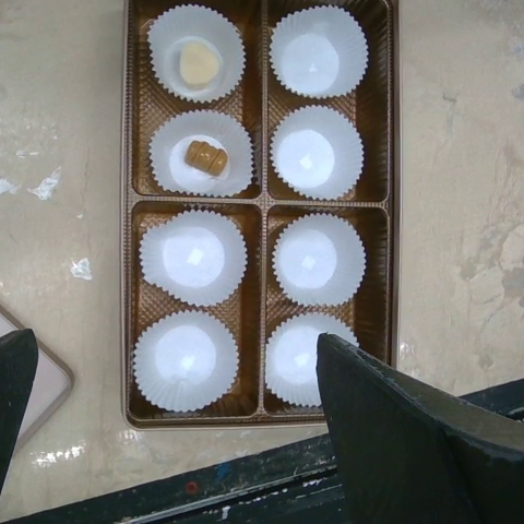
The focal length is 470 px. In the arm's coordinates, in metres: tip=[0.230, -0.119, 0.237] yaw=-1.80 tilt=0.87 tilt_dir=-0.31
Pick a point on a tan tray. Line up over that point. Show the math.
Tan tray: at (264, 207)
Spot straight below the gripper: (159, 303)
Offset right in the image ~ 0.073 m
Offset up in the image ~ 0.069 m
Image right, in the arm's axes = (cos(yaw), sin(yaw)) = (cos(-1.80), sin(-1.80)) = (-0.227, -0.974)
Image up, in the arm's axes = (-sin(yaw), cos(yaw)) = (0.974, -0.227)
Move = offset right * image right + offset up * image up = 0.073 * (-0.227, -0.974) + 0.069 * (0.974, -0.227) = (0.051, -0.087) m
New position = tip + move = (0.230, -0.119) + (0.051, -0.087) = (0.281, -0.206) m
Length of the move = sqrt(0.051**2 + (-0.087)**2) = 0.101 m
Lined up already (within 0.02 m)? 0.101 >= 0.02, so no
